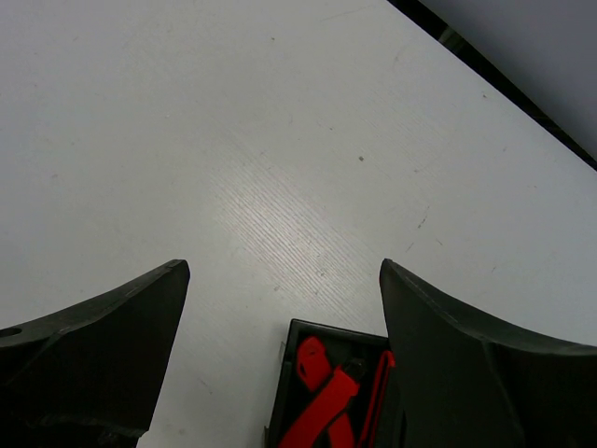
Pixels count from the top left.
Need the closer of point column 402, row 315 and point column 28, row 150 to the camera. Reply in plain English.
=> Point column 402, row 315 is closest.
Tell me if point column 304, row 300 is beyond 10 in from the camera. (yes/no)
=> yes
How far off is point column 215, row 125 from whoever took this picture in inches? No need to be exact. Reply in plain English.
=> Its depth is about 18 in.
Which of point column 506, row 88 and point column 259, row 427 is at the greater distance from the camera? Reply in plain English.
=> Point column 506, row 88, it's more distant.
